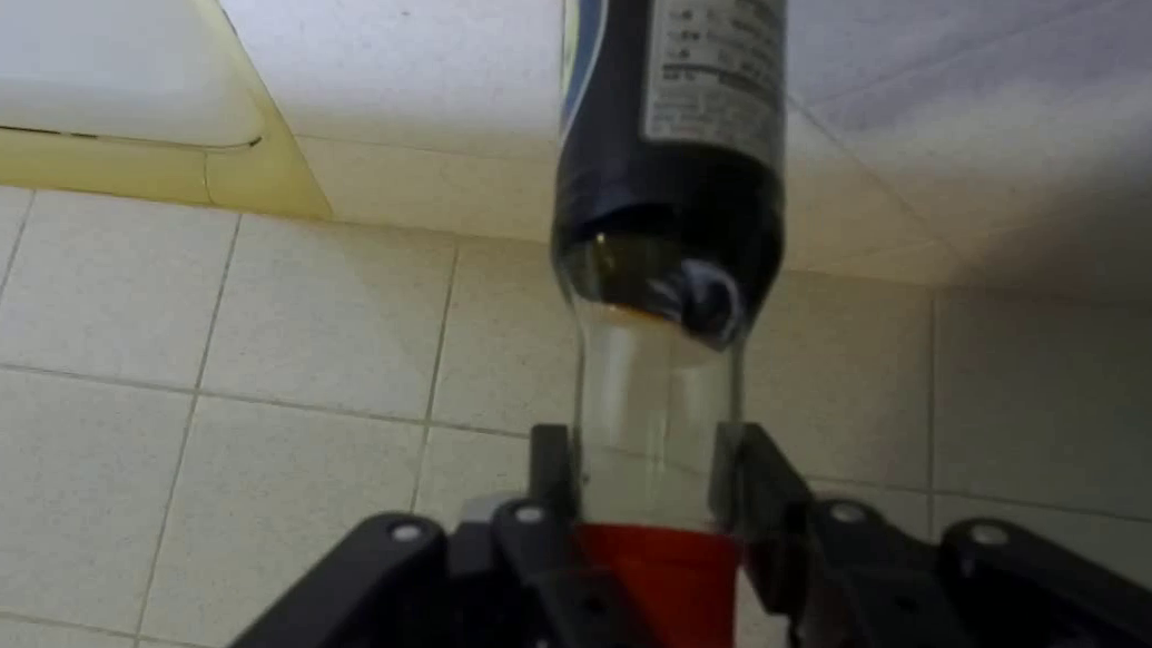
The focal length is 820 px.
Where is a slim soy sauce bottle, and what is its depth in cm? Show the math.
Location: (666, 239)
Edge pixels: (552, 251), (780, 255)
Apparent span = √((780 − 552)² + (255 − 251)²) = 228 px
Real span ≈ 4.2 cm
Distance = focal length × real span ÷ apparent span = 820 × 4.2 ÷ 228 = 15.1 cm
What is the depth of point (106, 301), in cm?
38.2
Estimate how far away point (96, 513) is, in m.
0.356
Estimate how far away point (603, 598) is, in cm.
9.8
